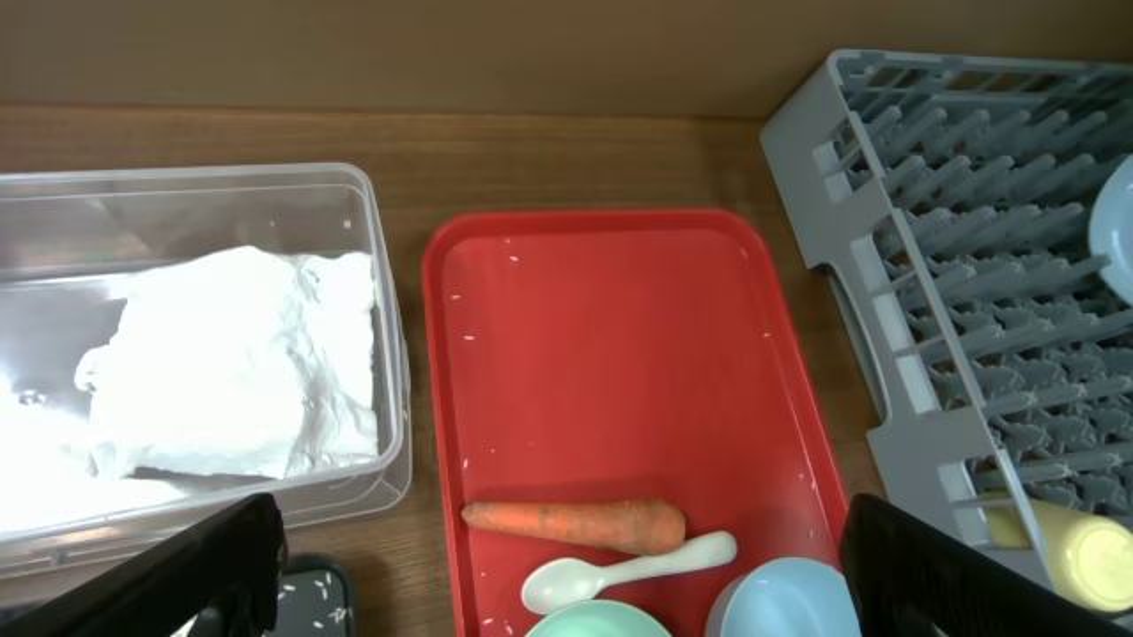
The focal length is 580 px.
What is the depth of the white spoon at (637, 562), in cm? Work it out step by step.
Physical size: about 15.3 cm
Endpoints: (521, 595), (731, 536)
Size in pixels = sqrt((731 - 521)^2 + (595 - 536)^2) = 218 px
Distance from the camera = focal length * physical size / size in pixels = 580 * 15.3 / 218 = 40.7 cm
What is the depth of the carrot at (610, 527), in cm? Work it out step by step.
Physical size: about 13.5 cm
Endpoints: (477, 527), (684, 527)
Size in pixels = 684 - 477 = 207 px
Distance from the camera = focal length * physical size / size in pixels = 580 * 13.5 / 207 = 37.8 cm
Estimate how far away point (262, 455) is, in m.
0.317
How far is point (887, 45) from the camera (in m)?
0.514
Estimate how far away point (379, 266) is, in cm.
32.7
